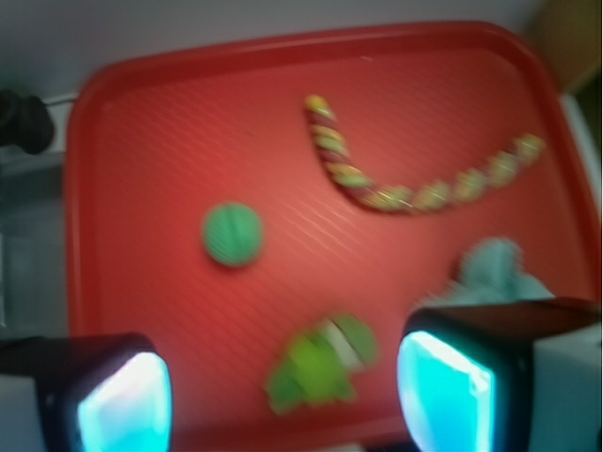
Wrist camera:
[request] From this vantage point, how far off is the point at [106, 27]? Report lengths in m.
[reply] 0.228
[request] 0.11m: is the point at [296, 63] farther than that from the camera? True or false?
[reply] True.
[request] How far is the point at [260, 345] from the point at [380, 124]? Report lengths in m.
[reply] 0.193
[request] Estimate how far from the lens the point at [380, 124] is. Report lengths in m.
[reply] 0.248
